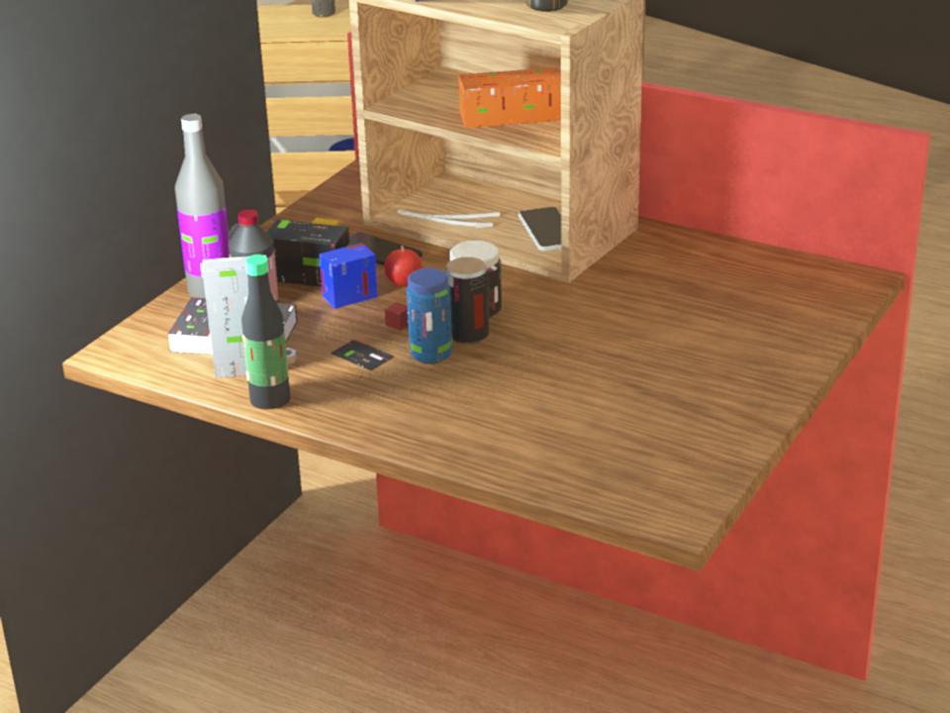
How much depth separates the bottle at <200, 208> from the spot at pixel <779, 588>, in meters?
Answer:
0.53
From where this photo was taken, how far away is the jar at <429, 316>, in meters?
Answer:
2.64
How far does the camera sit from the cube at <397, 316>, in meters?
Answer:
2.77
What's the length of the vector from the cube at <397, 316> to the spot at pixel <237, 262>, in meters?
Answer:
0.29
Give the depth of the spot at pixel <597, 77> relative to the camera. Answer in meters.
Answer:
2.79
